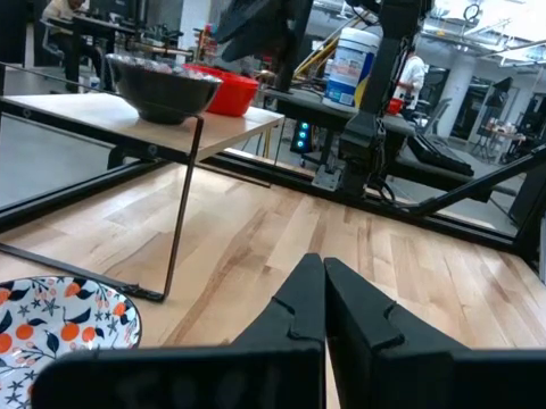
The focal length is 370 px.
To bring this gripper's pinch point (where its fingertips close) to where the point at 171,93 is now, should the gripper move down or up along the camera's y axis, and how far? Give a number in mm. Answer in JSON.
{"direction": "up", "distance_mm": 145}

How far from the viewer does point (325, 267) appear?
95 millimetres

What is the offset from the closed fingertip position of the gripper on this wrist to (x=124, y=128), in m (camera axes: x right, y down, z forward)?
(-0.175, -0.101, 0.295)

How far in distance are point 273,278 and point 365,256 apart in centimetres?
23.3

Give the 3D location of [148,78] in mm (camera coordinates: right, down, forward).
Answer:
(-134, -135, 404)

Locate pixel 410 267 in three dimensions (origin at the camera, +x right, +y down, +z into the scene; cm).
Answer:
(26.7, 12.3, 70.1)

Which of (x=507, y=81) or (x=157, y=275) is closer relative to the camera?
(x=157, y=275)

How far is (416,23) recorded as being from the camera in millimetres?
621

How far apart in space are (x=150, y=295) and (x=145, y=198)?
0.991ft

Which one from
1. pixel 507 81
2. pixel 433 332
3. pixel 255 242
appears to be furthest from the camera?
pixel 507 81

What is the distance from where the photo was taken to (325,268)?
9.5cm

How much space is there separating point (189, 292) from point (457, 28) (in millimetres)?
4939

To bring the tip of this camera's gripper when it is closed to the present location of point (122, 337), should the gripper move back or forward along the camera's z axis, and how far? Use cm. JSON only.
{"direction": "forward", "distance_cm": 19.5}

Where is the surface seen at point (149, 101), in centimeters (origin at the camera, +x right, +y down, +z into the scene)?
(-13.9, -11.6, 42.4)

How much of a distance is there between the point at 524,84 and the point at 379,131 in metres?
4.566

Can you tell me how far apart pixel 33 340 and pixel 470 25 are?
16.827 ft

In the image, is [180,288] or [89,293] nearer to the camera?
[89,293]

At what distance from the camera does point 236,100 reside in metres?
0.723

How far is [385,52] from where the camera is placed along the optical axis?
0.653 m

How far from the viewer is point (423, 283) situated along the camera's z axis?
2.154 feet

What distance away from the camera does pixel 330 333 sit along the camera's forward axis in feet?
0.284

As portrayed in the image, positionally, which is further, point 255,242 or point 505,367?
point 255,242

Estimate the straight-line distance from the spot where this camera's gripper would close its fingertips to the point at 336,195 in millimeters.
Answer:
932

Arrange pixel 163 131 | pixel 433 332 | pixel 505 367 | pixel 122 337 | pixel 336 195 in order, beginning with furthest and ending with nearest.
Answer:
pixel 336 195, pixel 163 131, pixel 122 337, pixel 433 332, pixel 505 367

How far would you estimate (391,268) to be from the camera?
0.684m

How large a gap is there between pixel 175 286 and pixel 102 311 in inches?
6.58

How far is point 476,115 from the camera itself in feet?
14.242
